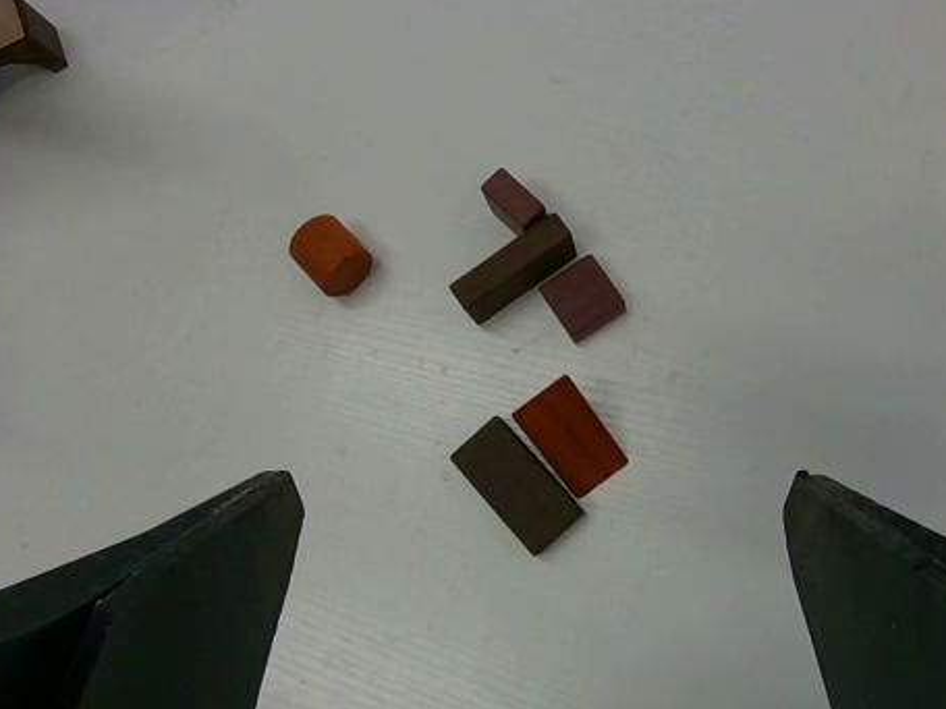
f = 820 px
> Which horizontal direction in the image must a gripper holding the red cylinder @ column 330, row 256 go to deliver it to the dark bar, right or left?
[A] left
[B] right
[B] right
> Coming at the dark bar from the same side as the red cylinder @ column 330, row 256: is that the left or right in the camera image?
[A] left
[B] right
[A] left
